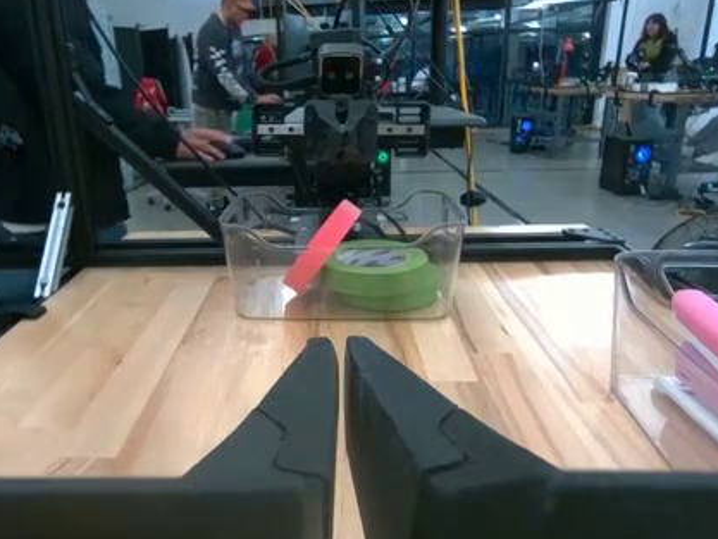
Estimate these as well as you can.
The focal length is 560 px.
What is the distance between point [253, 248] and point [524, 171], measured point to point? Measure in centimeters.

Somewhere around 575.8 centimeters.

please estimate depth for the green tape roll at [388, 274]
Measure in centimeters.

The camera is 58.3 centimeters from the green tape roll at [388, 274].

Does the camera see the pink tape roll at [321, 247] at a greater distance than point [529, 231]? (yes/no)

No

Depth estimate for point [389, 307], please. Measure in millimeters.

I'd say 592 millimeters.

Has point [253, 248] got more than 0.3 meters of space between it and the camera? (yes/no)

Yes

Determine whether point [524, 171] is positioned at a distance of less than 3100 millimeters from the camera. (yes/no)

No

